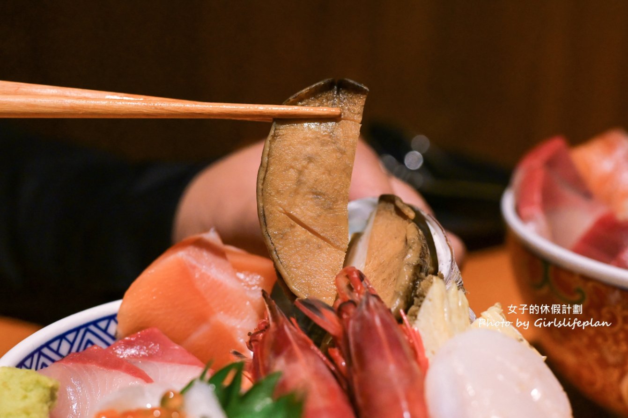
Q: Measure the width of the salmon sashimi slice @ column 200, row 298 from the image. I need it in cm.
A: 4 centimetres
